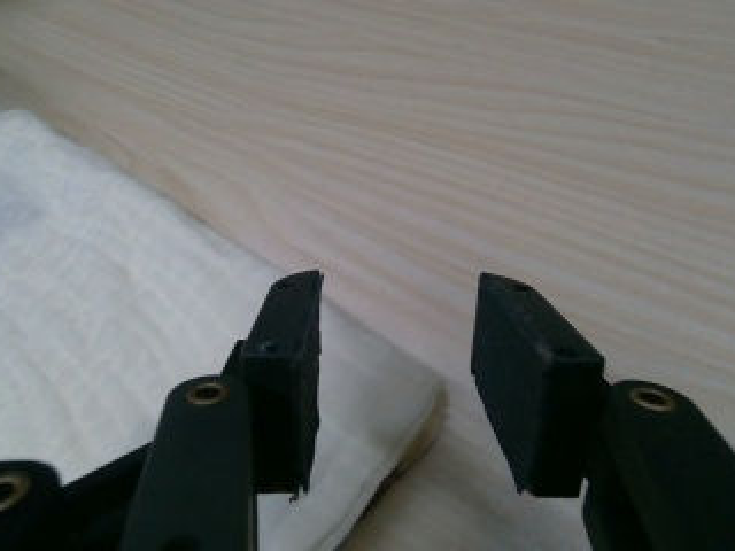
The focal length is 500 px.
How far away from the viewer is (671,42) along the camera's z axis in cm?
22.3

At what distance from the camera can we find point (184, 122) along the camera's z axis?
0.736 ft

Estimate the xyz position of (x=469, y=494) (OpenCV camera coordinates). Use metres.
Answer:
(0.025, 0.054, 0.124)

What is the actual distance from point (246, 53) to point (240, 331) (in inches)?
6.52

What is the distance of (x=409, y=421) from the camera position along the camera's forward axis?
136 millimetres

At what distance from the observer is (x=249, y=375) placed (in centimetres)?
7.0

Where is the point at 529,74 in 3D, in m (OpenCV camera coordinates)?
(0.070, -0.088, 0.219)

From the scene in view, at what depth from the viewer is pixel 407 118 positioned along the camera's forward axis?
0.689 feet

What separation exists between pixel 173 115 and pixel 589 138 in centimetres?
18.0

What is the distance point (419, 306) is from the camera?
157 mm

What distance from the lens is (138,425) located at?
0.465 feet

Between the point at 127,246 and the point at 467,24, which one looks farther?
the point at 467,24

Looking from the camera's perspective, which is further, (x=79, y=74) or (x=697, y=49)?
(x=79, y=74)

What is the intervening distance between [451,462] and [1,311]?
16.1 centimetres

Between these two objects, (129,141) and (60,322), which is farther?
(129,141)

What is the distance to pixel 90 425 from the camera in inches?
5.63

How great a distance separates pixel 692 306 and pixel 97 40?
31.7cm

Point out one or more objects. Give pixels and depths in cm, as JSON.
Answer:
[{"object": "cloth", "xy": [35, 311], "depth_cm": 16.9}]
